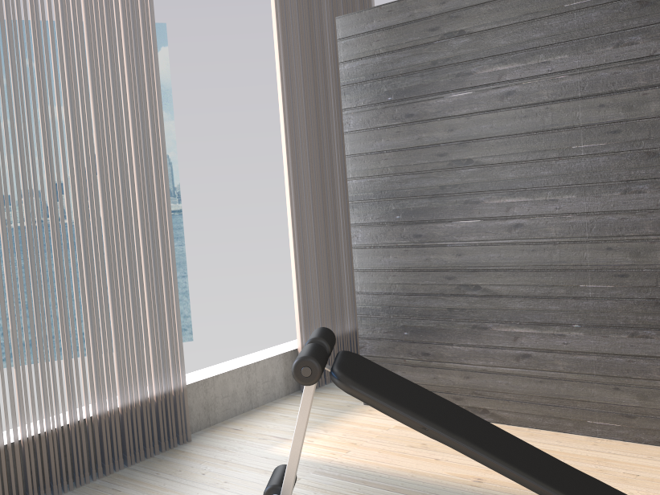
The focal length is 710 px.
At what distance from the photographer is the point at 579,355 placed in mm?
3272

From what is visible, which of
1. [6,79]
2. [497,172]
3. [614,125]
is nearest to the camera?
[6,79]

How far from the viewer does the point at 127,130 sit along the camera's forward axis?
330 centimetres

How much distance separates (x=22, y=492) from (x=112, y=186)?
135cm

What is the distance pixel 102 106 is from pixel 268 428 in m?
1.81

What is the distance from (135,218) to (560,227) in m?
1.96

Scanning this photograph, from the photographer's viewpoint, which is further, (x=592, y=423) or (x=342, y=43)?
(x=342, y=43)

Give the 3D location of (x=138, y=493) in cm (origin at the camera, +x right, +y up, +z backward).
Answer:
(-80, -102, -294)

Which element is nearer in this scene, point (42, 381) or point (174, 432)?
point (42, 381)

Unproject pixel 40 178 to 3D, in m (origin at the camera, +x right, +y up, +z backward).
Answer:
(-1.21, 0.29, -2.93)

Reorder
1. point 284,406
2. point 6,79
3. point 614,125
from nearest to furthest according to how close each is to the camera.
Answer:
1. point 6,79
2. point 614,125
3. point 284,406

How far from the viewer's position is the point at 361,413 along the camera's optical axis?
3.85 metres

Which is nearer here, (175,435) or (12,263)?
(12,263)

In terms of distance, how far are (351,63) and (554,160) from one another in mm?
1221

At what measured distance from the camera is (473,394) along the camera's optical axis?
3.61 metres

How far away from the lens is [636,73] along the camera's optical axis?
9.90 ft

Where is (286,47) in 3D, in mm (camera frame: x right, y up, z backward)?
(-260, 1194, -4246)

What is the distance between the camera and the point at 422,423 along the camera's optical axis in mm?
1910

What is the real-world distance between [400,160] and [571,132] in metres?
0.87

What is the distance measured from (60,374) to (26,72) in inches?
49.8

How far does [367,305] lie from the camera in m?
3.93

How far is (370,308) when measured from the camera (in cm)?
392

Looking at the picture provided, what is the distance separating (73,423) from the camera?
119 inches
